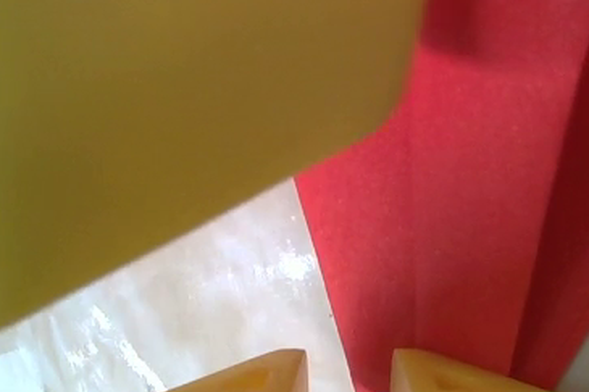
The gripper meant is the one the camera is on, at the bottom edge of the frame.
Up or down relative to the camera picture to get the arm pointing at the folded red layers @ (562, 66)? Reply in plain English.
Up, as the camera sees it.
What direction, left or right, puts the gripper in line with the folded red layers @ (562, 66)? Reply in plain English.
Confirmed: right.
